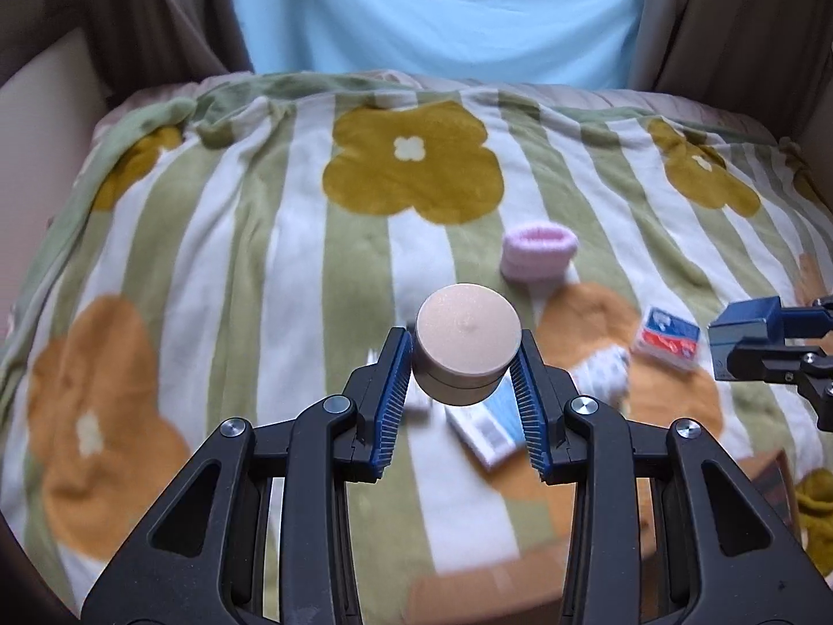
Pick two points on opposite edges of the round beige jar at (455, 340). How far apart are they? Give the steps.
Physical size ≈ 3.2 cm
Opposite edges: (416, 319), (507, 369)
Apparent size = sqrt((507 - 416)^2 + (369 - 319)^2) = 104 px
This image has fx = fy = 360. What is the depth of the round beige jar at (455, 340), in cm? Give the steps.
Depth = focal length * physical size / apparent size = 360 * 3.2 / 104 = 11.1 cm
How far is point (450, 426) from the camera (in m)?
0.28
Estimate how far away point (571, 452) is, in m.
0.07
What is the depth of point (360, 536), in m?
0.21
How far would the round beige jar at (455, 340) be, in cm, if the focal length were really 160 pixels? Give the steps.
Depth = focal length * physical size / apparent size = 160 * 3.2 / 104 = 4.9 cm
